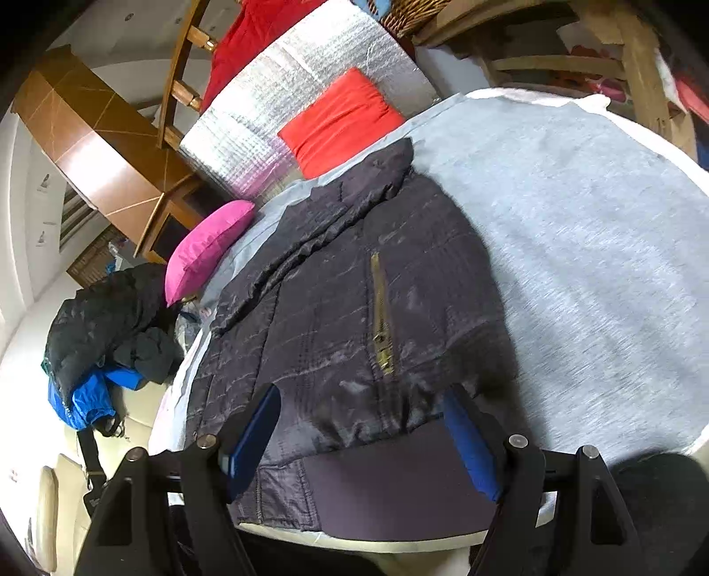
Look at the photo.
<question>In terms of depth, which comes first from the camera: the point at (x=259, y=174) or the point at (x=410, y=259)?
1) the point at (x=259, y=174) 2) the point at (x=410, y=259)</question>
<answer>2</answer>
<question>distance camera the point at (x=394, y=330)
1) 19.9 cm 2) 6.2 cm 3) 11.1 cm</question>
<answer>1</answer>
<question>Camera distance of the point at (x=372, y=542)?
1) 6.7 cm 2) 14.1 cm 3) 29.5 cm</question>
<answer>2</answer>
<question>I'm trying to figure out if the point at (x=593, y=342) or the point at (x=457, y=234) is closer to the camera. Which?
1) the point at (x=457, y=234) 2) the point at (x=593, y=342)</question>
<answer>2</answer>
